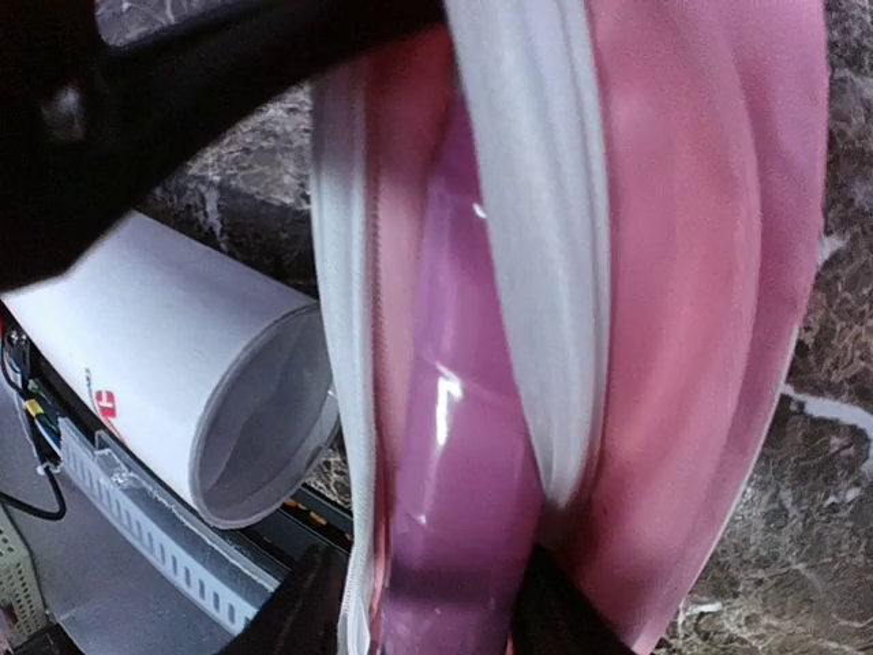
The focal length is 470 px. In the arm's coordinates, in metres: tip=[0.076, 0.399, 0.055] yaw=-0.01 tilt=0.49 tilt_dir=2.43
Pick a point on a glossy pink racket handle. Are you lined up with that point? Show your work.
Glossy pink racket handle: at (457, 452)
Going straight down, the gripper lands at: (425, 565)
Error right in the image ≈ 0.014 m
Error up in the image ≈ 0.037 m
Image right, in the arm's axes = (cos(yaw), sin(yaw)) = (cos(-0.01), sin(-0.01)) = (1.000, -0.010)
Image up, in the arm's axes = (-sin(yaw), cos(yaw)) = (0.010, 1.000)
Move = error right × image right + error up × image up = 0.014 × (1.000, -0.010) + 0.037 × (0.010, 1.000) = (0.014, 0.037) m
New position = tip + move = (0.076, 0.399) + (0.014, 0.037) = (0.090, 0.436) m
Distance to move = √(0.014² + 0.037²) = 0.040 m
Lined up (within 0.02 m)? 0.040 ≥ 0.02, so no
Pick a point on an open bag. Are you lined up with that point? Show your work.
Open bag: at (709, 273)
Going straight down, the gripper lands at: (425, 565)
Error right in the image ≈ 0.058 m
Error up in the image ≈ 0.064 m
Image right, in the arm's axes = (cos(yaw), sin(yaw)) = (cos(-0.01), sin(-0.01)) = (1.000, -0.010)
Image up, in the arm's axes = (-sin(yaw), cos(yaw)) = (0.010, 1.000)
Move = error right × image right + error up × image up = 0.058 × (1.000, -0.010) + 0.064 × (0.010, 1.000) = (0.059, 0.063) m
New position = tip + move = (0.076, 0.399) + (0.059, 0.063) = (0.135, 0.462) m
Distance to move = √(0.059² + 0.063²) = 0.086 m
Lined up (within 0.02 m)? 0.086 ≥ 0.02, so no
